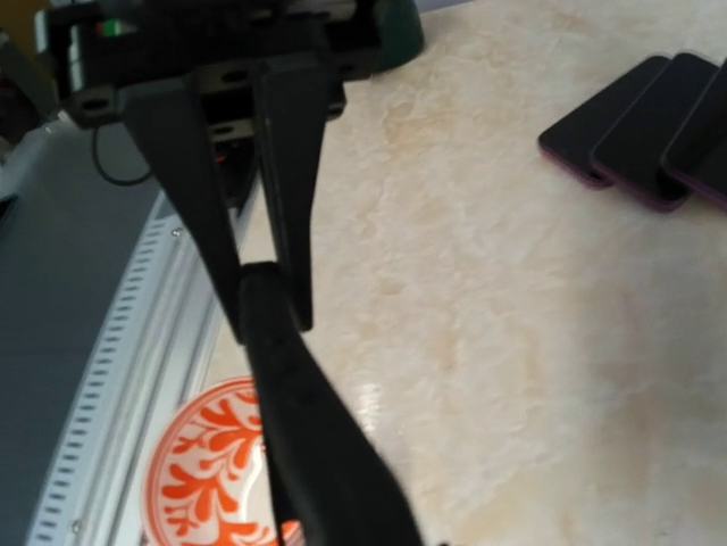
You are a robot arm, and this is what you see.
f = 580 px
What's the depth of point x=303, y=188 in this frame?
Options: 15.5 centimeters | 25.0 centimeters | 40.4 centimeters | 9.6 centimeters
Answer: 15.5 centimeters
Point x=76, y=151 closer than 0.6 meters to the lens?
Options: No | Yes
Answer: No
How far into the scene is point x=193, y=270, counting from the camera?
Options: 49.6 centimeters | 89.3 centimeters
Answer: 49.6 centimeters
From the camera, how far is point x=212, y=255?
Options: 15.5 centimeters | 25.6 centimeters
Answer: 15.5 centimeters
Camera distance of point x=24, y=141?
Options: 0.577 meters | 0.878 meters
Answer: 0.878 meters
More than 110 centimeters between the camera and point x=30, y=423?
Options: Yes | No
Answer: No
